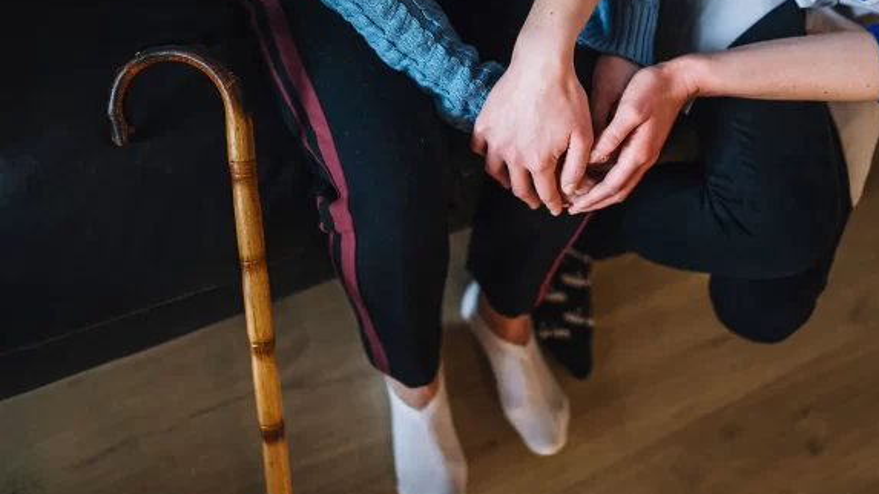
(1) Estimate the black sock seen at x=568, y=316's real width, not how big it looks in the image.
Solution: 8cm.
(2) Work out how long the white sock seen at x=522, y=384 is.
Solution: 22cm.
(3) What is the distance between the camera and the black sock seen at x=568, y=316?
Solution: 155cm.
